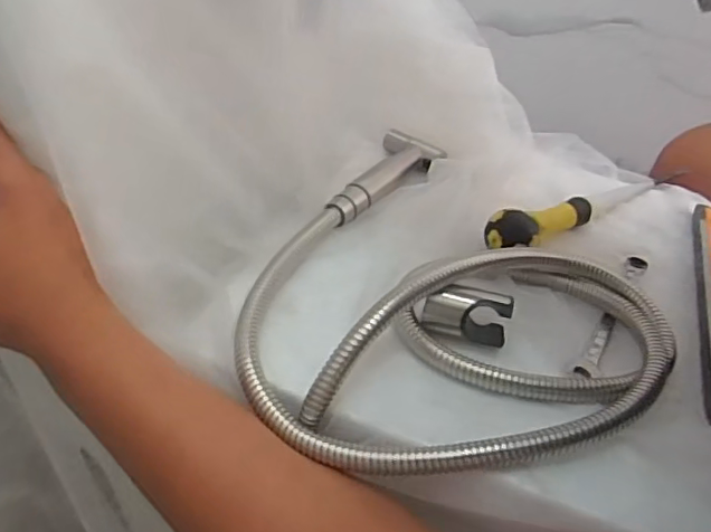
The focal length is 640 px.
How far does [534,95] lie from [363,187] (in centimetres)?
44.6

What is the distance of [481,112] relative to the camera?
507 millimetres

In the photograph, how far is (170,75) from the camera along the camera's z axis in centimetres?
33.8

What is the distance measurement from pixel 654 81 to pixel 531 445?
0.607 metres

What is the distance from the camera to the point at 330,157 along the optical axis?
522 millimetres

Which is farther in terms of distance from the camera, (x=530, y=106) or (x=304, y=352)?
(x=530, y=106)

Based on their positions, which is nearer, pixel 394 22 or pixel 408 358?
pixel 408 358

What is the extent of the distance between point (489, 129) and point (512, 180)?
0.148ft

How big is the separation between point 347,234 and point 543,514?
8.64 inches

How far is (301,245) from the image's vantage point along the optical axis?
423 millimetres

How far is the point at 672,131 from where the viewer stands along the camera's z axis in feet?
2.572

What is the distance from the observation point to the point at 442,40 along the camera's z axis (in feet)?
1.669

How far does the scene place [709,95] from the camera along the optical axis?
28.95 inches

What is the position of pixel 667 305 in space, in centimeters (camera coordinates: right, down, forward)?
(20.6, 2.6, 42.0)

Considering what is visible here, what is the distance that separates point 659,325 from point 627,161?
0.501 m

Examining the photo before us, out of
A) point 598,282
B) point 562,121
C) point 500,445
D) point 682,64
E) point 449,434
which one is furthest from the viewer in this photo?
point 562,121

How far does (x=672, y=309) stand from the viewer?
1.367 ft

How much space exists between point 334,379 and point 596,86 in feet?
2.039

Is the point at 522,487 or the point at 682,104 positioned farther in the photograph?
the point at 682,104

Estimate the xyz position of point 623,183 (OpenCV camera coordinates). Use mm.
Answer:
(227, -70, 538)

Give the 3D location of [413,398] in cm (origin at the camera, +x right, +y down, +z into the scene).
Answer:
(3.2, 7.3, 35.0)

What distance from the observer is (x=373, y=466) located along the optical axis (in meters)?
0.308

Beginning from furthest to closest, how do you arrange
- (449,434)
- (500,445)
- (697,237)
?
(697,237), (449,434), (500,445)
